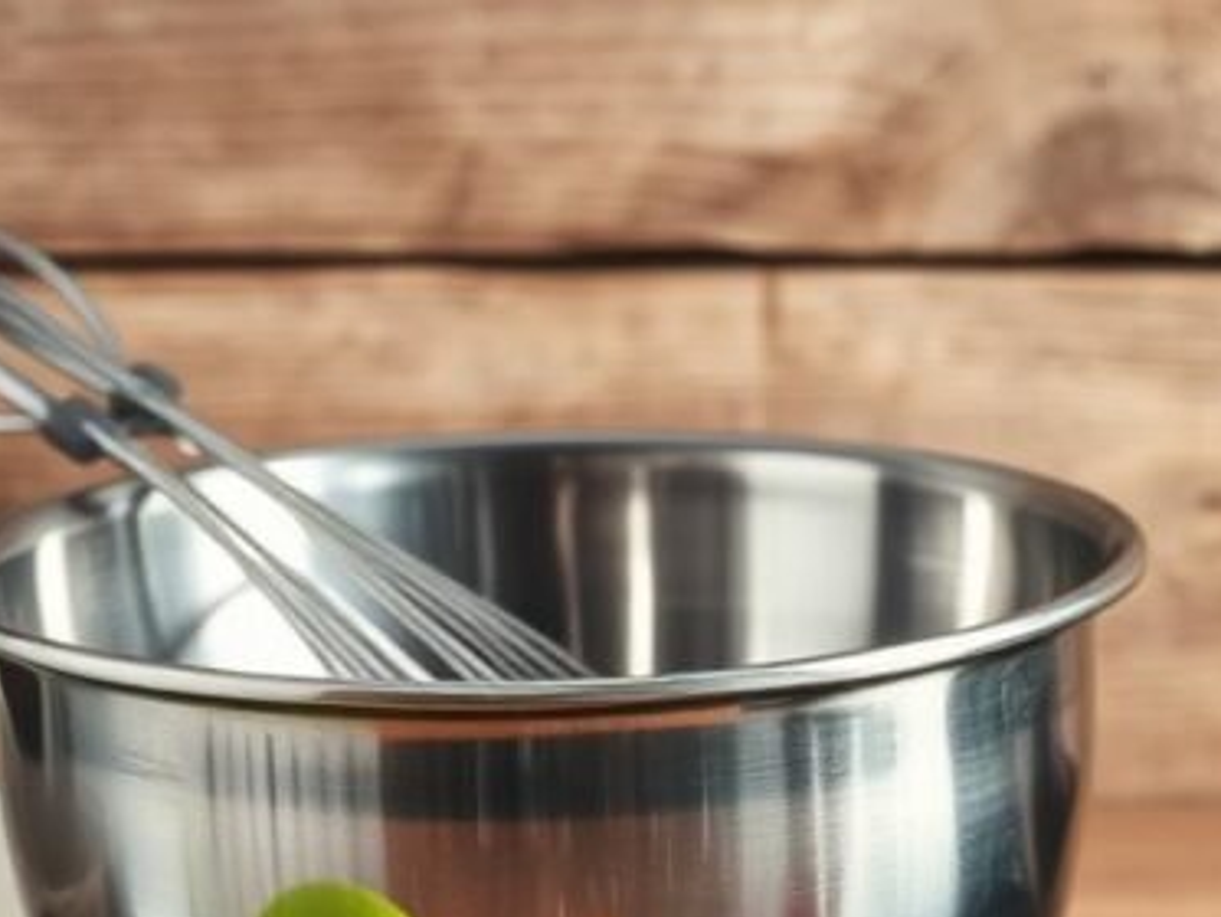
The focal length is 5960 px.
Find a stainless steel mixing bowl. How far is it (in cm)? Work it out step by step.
Position in the image: (567, 830)
Edges: (14, 840), (1081, 790)
Size in the image = sqrt((1081 - 14)**2 + (840 - 790)**2) = 1068 px
True size ~ 18.1 cm
Depth = focal length * true size / size in the image = 5960 * 18.1 / 1068 = 101.0 cm
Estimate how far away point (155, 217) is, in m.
1.339
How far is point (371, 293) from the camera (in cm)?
135.1
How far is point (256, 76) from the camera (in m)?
1.329
